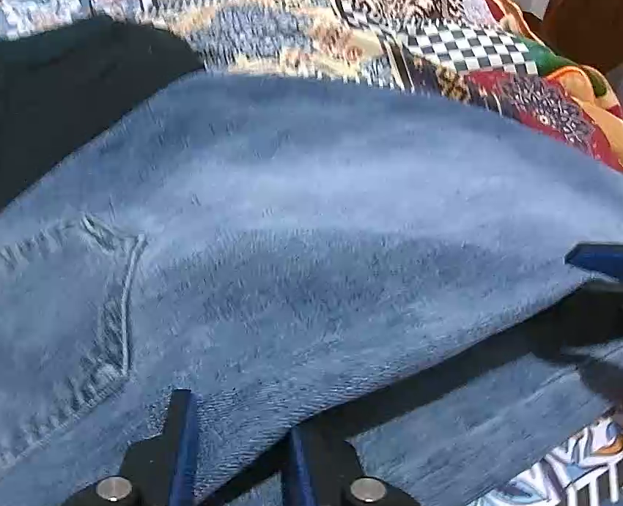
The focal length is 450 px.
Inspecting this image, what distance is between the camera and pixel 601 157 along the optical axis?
40.0 cm

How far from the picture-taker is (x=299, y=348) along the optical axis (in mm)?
132

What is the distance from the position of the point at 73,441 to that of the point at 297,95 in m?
0.206

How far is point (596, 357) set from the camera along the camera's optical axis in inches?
5.38

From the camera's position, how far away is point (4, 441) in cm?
13.8

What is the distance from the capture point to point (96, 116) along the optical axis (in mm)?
269

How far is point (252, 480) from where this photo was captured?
111 mm

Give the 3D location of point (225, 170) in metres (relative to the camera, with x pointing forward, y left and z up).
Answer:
(0.206, 0.039, 0.039)

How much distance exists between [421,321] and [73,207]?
0.561 feet

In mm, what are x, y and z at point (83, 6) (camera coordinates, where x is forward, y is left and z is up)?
(472, 281, 333)

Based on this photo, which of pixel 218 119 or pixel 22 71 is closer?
pixel 218 119

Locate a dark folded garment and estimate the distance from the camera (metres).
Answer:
[48, 113], 0.289 metres

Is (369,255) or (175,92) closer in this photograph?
(369,255)

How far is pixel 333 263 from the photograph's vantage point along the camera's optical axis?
0.495 feet

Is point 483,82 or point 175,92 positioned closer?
point 175,92

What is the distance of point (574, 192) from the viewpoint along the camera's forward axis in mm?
242

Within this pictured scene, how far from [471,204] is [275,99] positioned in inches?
4.68
